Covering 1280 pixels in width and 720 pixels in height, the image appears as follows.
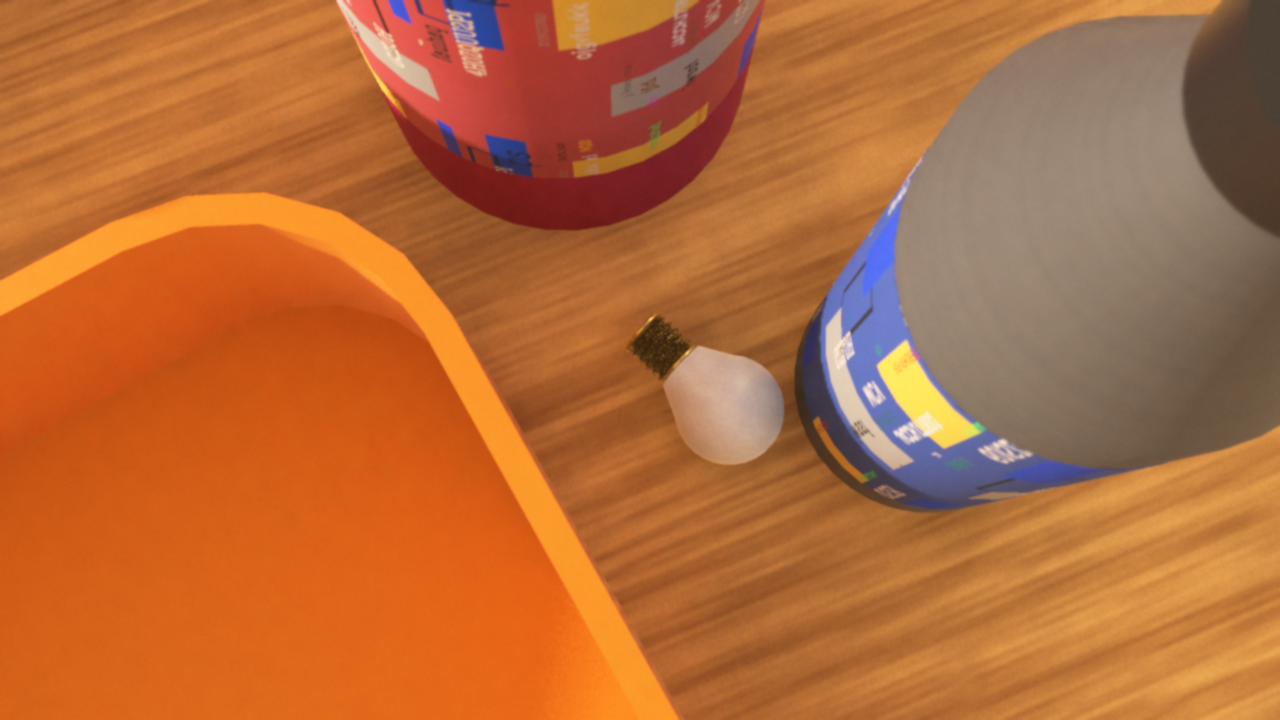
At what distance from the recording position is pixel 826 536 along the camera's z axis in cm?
29.2

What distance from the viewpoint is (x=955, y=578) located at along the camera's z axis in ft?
0.955

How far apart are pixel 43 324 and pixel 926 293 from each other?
0.165 meters

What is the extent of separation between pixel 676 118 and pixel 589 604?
0.316 ft

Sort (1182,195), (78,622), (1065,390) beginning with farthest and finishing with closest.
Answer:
(78,622), (1065,390), (1182,195)

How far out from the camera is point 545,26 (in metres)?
0.193

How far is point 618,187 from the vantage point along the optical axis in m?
0.278

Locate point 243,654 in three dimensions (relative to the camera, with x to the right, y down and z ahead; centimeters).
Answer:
(-8.8, 6.5, 28.3)

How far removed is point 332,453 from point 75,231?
0.083 meters

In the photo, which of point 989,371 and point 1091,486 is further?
point 1091,486

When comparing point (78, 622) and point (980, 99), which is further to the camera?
point (78, 622)

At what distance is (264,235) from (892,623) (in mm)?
160

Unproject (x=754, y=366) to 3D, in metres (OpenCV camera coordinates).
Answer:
(0.025, 0.001, 0.280)

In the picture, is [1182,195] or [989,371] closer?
[1182,195]

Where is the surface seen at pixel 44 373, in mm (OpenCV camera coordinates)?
(-122, 3, 261)

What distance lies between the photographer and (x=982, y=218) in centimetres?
15.8

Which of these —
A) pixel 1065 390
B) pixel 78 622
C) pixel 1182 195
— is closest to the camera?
pixel 1182 195

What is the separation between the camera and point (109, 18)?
1.023 feet

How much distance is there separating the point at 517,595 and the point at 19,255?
143 mm

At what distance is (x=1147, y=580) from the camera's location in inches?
11.47

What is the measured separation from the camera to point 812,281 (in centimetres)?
30.3

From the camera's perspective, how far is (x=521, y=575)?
0.941 ft

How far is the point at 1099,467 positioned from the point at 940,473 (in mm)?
48
